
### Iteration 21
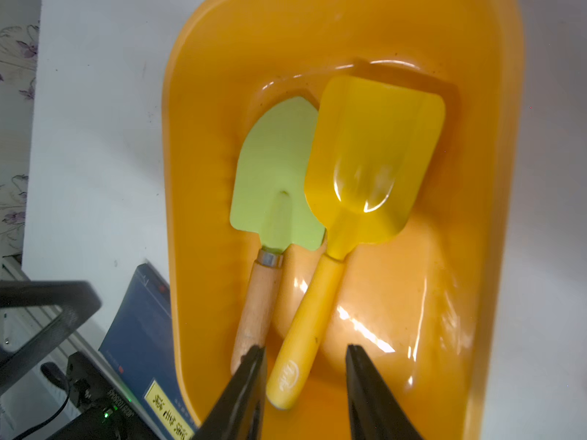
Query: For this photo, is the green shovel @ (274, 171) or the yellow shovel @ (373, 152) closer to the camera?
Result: The yellow shovel
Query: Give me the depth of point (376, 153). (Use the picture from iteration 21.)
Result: Roughly 13.5 cm
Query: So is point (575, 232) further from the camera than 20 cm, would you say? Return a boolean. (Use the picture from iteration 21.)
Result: False

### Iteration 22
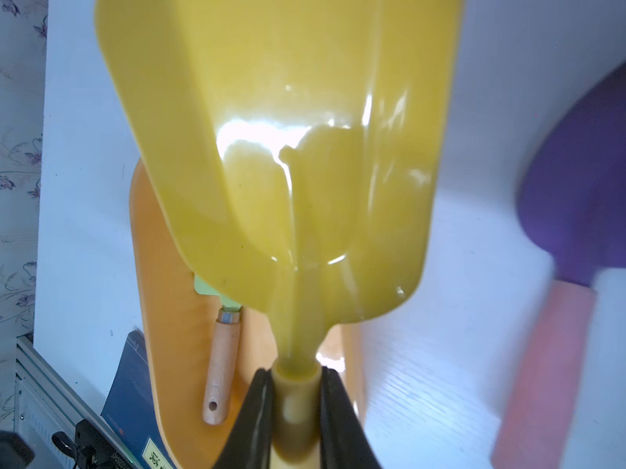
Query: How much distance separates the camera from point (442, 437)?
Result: Roughly 18.9 cm
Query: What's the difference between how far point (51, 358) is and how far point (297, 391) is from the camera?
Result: Roughly 31.0 cm
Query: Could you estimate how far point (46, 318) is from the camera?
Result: Roughly 37.8 cm
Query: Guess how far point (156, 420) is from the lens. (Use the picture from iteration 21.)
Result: Roughly 27.4 cm

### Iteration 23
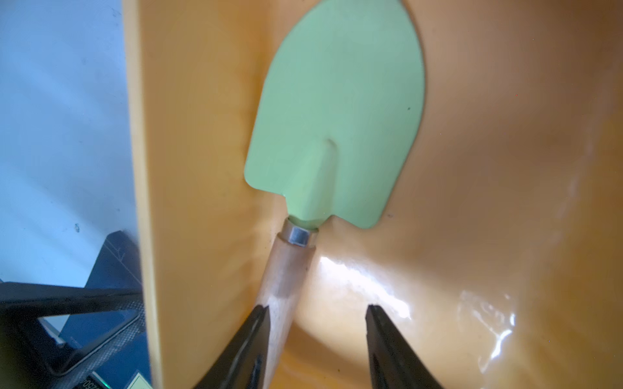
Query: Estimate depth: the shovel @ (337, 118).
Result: Roughly 10.2 cm
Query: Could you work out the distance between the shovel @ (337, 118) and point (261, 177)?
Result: Roughly 4.6 cm

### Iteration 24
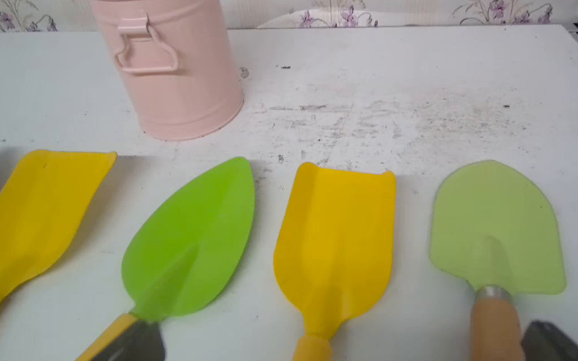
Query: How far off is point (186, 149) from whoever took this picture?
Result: Roughly 32.2 cm
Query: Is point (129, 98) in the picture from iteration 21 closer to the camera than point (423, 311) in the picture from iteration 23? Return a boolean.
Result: False
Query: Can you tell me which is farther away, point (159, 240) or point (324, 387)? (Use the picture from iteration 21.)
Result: Point (159, 240)
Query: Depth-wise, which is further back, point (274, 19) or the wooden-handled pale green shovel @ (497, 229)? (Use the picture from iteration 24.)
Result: Point (274, 19)
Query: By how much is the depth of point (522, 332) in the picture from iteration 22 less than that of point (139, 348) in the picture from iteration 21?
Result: 10.3 cm
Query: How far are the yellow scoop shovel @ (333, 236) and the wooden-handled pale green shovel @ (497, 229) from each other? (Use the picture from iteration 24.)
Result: Roughly 10.6 cm
